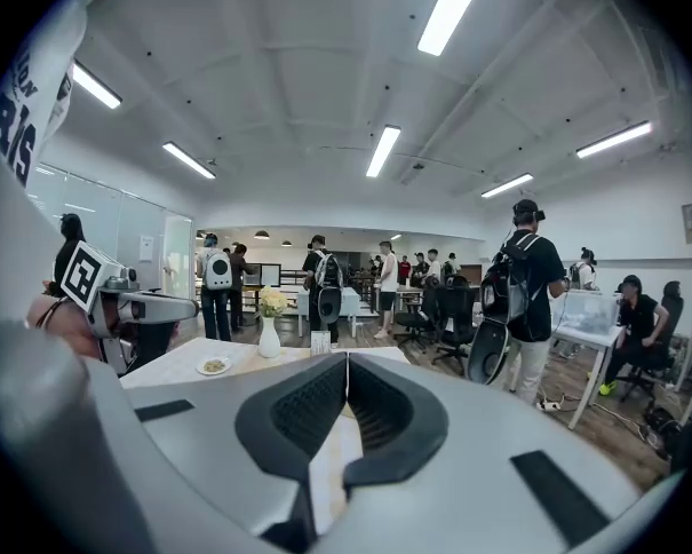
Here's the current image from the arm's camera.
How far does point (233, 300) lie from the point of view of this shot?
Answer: 294 cm.
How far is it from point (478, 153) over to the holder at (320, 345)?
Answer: 401 cm.
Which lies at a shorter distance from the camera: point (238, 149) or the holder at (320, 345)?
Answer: The holder at (320, 345).
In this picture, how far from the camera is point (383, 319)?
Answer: 337 cm.
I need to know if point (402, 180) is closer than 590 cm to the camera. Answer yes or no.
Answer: Yes.
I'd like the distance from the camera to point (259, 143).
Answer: 280 cm.
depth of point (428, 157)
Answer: 282 cm.
